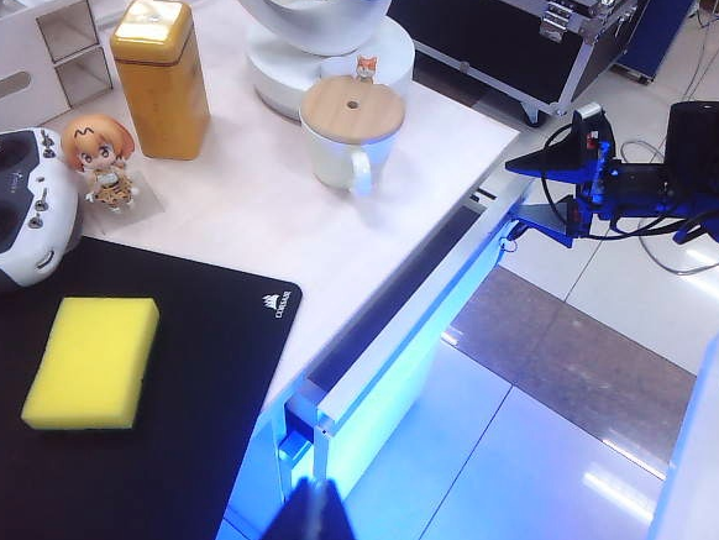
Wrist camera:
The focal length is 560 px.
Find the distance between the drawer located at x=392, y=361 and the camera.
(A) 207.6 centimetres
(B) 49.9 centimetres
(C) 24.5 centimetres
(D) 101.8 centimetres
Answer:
(B)
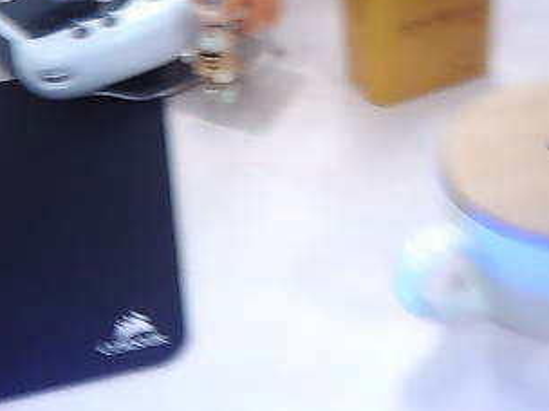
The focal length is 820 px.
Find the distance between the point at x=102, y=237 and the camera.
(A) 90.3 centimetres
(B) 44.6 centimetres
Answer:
(B)
